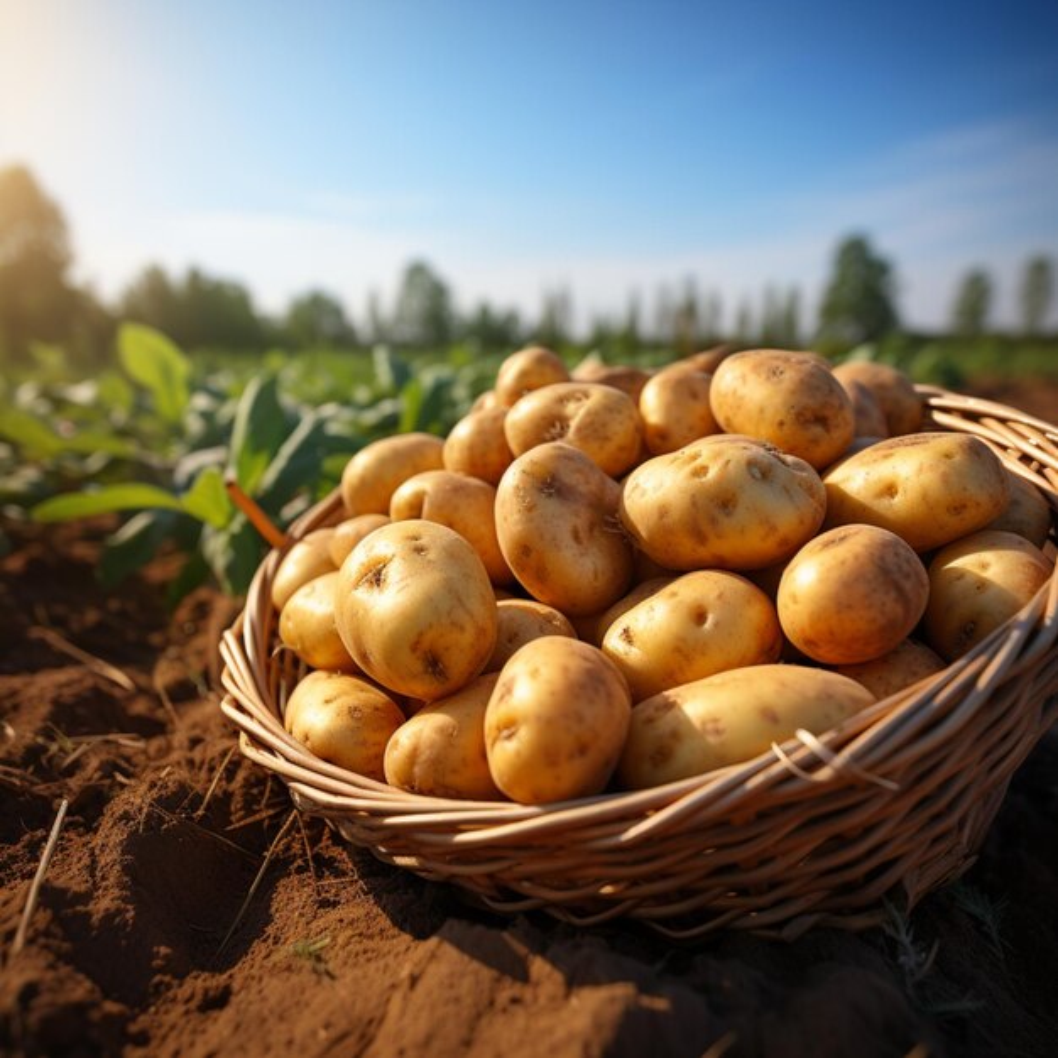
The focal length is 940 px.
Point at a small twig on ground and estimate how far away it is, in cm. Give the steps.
Position in the image: (39, 879)
Edges: (12, 955), (65, 798)
Size in pixels = √((65 − 12)² + (955 − 798)²) = 166 px
Real size ≈ 6.9 cm
Depth = focal length × real size / size in pixels = 940 × 6.9 / 166 = 39.1 cm
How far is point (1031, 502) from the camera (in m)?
0.48
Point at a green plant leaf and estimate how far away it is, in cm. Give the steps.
Position in the image: (103, 502)
Edges: (31, 511), (173, 496)
Size in pixels = √((173 − 31)² + (511 − 496)²) = 143 px
Real size ≈ 10.5 cm
Depth = focal length × real size / size in pixels = 940 × 10.5 / 143 = 69.0 cm
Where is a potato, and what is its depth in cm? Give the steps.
Position in the image: (732, 719)
Edges: (621, 756), (864, 688)
Size in pixels = √((864 − 621)² + (756 − 688)²) = 252 px
Real size ≈ 10.3 cm
Depth = focal length × real size / size in pixels = 940 × 10.3 / 252 = 38.4 cm
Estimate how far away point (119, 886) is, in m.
0.41
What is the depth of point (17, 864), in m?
0.43
